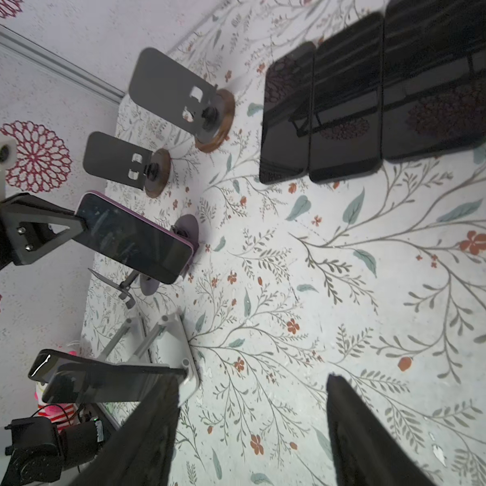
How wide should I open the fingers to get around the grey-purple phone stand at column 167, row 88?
2.7in

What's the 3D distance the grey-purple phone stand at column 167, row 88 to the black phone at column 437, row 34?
11.7in

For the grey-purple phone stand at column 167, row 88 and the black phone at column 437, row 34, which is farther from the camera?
the grey-purple phone stand

